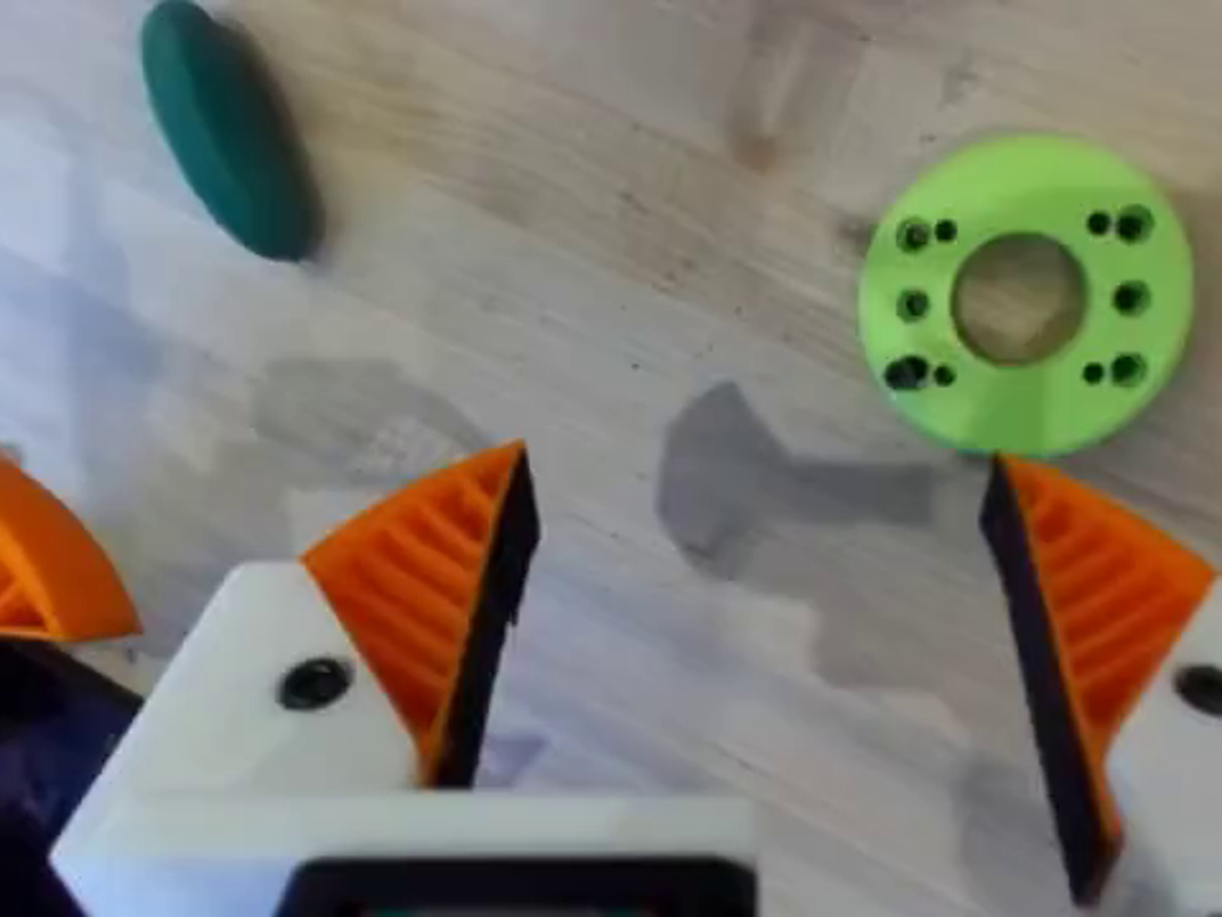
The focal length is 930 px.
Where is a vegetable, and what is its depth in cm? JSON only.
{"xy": [225, 128], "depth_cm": 30.6}
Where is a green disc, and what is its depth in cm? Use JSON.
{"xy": [1022, 296], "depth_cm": 27.7}
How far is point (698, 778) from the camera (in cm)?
32.4
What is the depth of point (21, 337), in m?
0.365
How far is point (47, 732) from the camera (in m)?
0.369
